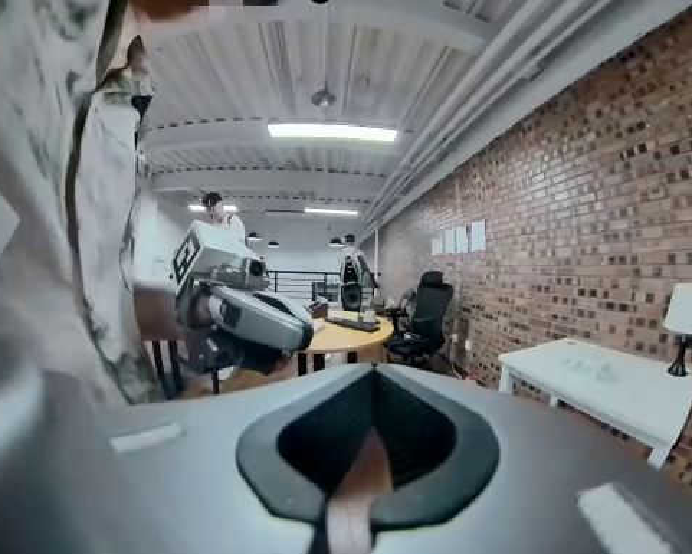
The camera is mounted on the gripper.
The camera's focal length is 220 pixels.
What depth would a depth sensor at the camera report for the spot at pixel x=327, y=225? Use a full sentence. Measured from the camera, the spot at pixel x=327, y=225 is 4.73 m away.
How far away from the viewer does the spot at pixel x=497, y=330 sit? Use a full sentence. The distance from the camera to the spot at pixel x=497, y=330 is 1.53 m.
Please report the distance between the lens and the spot at pixel x=176, y=203. Use a full sentence. Along the camera's viewing axis, the spot at pixel x=176, y=203 is 4.43 m out.
Could you work out the distance between the spot at pixel x=176, y=203 and the spot at pixel x=312, y=118? Use a full sentence. The distance of the spot at pixel x=176, y=203 from the spot at pixel x=312, y=118 is about 4.27 m.
